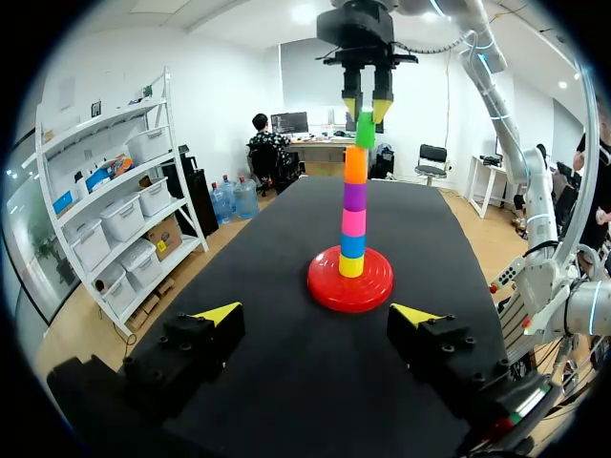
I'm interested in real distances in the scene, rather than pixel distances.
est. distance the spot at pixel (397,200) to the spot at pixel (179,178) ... 1.6 meters
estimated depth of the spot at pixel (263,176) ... 2.6 meters
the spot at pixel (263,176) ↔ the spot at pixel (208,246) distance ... 1.3 meters
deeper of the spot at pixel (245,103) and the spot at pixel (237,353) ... the spot at pixel (245,103)
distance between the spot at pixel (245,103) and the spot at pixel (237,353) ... 3.2 meters
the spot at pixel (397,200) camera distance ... 0.7 meters
